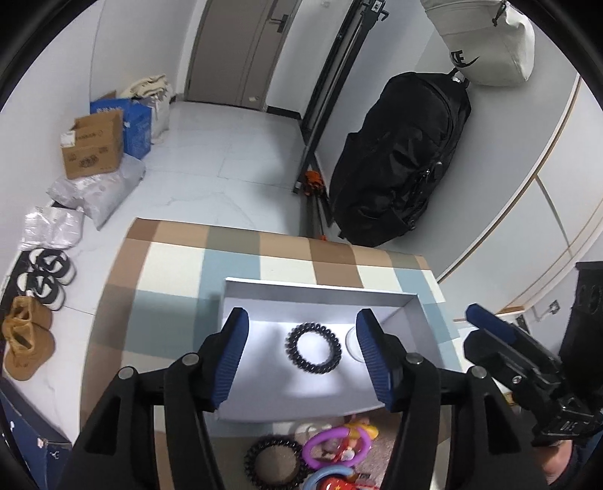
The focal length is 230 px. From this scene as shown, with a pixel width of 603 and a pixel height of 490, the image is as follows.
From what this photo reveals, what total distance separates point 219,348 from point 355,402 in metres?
0.157

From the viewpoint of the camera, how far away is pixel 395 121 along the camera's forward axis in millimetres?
391

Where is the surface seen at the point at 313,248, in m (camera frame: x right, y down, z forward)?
(0.016, -0.011, 0.299)

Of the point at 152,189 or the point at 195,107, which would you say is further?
the point at 195,107

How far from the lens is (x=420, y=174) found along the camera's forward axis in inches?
15.45

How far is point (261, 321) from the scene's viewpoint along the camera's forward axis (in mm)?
207

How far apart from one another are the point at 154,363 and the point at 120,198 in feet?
2.935

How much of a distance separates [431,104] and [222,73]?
2231mm

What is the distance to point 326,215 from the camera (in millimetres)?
1034

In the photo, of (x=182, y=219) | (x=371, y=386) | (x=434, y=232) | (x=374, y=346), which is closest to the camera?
(x=374, y=346)

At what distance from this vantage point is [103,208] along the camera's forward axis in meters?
0.613

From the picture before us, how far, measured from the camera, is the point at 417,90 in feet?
1.091

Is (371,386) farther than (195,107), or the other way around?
(195,107)

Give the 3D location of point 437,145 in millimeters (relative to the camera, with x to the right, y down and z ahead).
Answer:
(250, -205, 336)

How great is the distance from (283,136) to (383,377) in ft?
6.211

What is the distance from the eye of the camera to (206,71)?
1.573 meters

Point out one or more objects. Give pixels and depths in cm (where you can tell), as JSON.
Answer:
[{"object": "black coil bracelet", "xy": [273, 462]}, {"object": "black beaded bracelet", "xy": [313, 349]}, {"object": "black backpack", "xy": [400, 158], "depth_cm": 39.3}, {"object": "open grey box", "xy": [320, 292], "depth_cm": 18.5}, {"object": "checkered cloth", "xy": [181, 264], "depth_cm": 21.9}]

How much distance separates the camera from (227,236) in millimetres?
266
